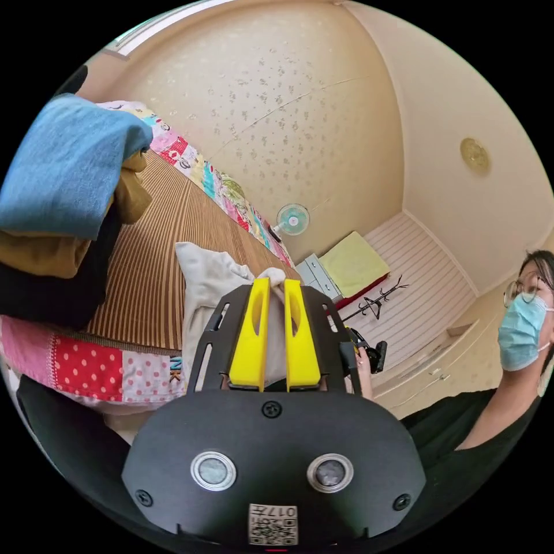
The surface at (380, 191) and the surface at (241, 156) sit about 239 cm from each other.
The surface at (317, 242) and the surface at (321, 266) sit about 45 cm from each other.
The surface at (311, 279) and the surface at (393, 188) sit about 240 cm from each other.
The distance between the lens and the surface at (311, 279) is 289 cm.
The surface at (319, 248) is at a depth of 303 cm.
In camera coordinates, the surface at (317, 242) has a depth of 288 cm.
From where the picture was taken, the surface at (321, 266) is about 289 cm away.
